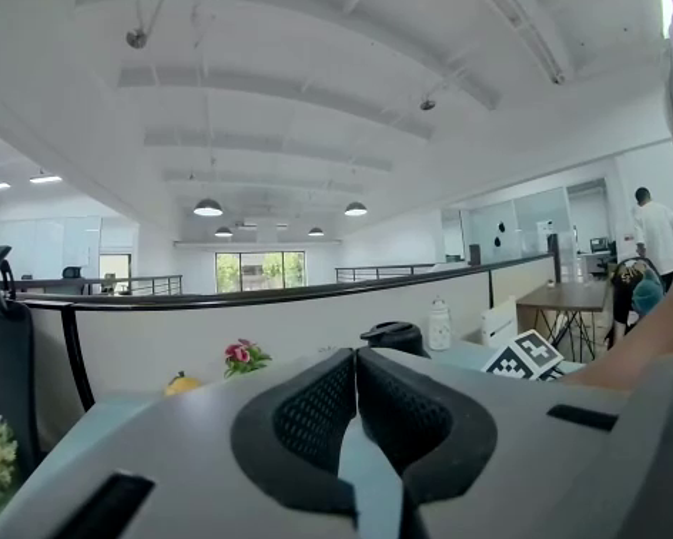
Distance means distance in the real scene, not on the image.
How distant is the spot at (320, 337) from the spot at (360, 226)? Reply in plain English.

The actual distance between the spot at (360, 226) and the spot at (320, 337) is close to 5.93 m.

Work out how far the spot at (320, 337) is from the camera's viewpoint. Reply in plain English.

The distance from the camera to the spot at (320, 337) is 0.68 m.

The spot at (332, 87) is how far from the camera? Reply in plain English.

By my estimate, the spot at (332, 87) is 2.60 m from the camera.

Looking at this photo, is the spot at (181, 308) or the spot at (314, 60) farther from where the picture was taken? Reply in plain English.

As for the spot at (181, 308) and the spot at (314, 60), the farther away is the spot at (314, 60).

Between the spot at (250, 144) and the spot at (360, 226), what's closest to the camera? Reply in plain English.

The spot at (250, 144) and the spot at (360, 226) differ in depth, and the closer of them is the spot at (250, 144).

